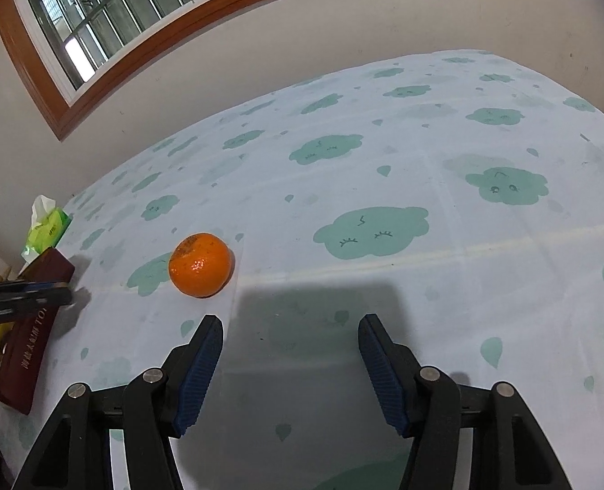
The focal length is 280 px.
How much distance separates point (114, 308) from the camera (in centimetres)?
20.2

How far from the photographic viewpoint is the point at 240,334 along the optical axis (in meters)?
0.146

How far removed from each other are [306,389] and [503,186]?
174 millimetres

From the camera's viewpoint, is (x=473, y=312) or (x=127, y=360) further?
(x=127, y=360)

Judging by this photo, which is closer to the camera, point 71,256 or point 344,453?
point 344,453

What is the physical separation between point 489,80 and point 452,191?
27.4cm

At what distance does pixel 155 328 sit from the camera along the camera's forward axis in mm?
170

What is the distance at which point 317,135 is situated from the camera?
0.280 metres

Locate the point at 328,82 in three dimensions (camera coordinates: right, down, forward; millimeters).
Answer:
(49, -287, 428)

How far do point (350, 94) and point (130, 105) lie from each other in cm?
74.7

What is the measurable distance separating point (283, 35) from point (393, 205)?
645 millimetres

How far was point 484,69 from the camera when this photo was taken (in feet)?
0.994

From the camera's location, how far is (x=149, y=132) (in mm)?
760

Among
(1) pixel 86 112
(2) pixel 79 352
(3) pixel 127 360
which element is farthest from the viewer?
(1) pixel 86 112

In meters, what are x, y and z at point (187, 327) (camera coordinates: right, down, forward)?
(-0.073, 0.053, 0.162)

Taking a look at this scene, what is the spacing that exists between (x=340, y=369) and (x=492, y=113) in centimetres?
28.1

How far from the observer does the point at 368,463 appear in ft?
0.268

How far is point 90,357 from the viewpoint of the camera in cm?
17.0

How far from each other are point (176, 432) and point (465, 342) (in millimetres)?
115

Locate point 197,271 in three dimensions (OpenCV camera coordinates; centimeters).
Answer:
(-6.2, 1.6, 15.6)

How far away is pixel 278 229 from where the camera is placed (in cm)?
19.5

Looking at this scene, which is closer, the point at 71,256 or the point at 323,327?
the point at 323,327

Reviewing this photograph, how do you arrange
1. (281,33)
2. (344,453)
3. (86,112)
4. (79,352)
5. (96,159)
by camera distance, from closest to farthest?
(344,453) → (79,352) → (281,33) → (86,112) → (96,159)
